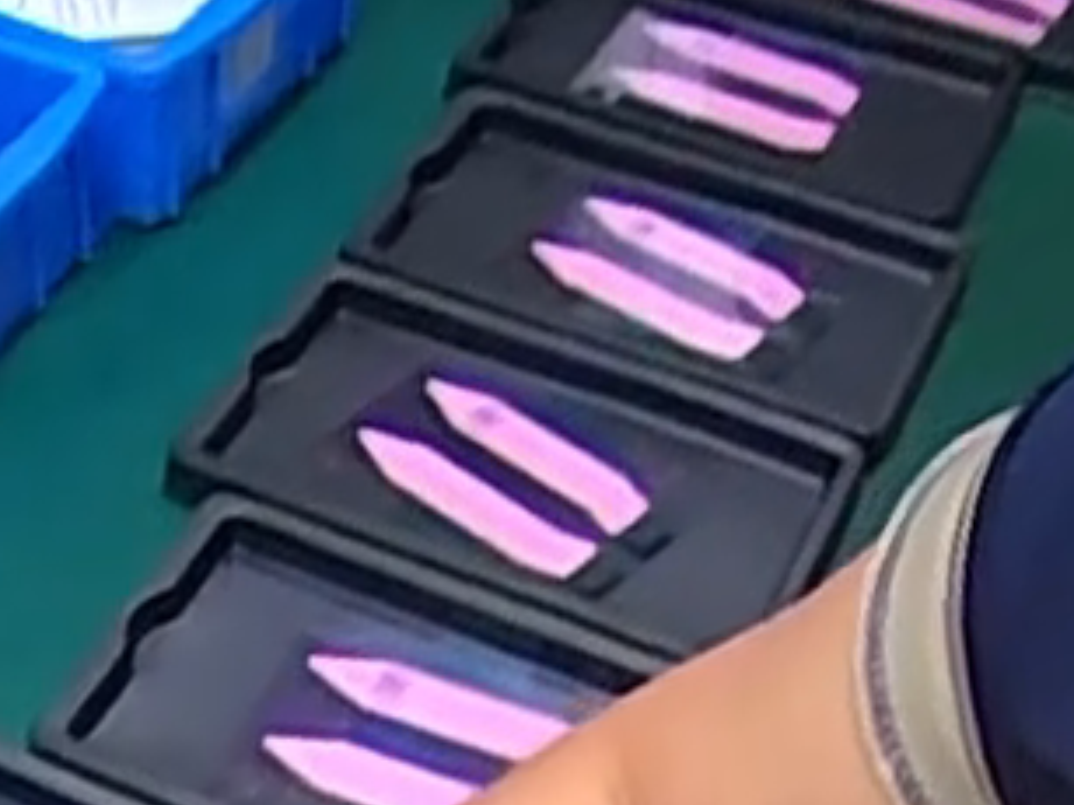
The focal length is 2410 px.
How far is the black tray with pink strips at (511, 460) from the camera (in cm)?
63.8
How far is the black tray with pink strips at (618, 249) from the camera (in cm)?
70.5
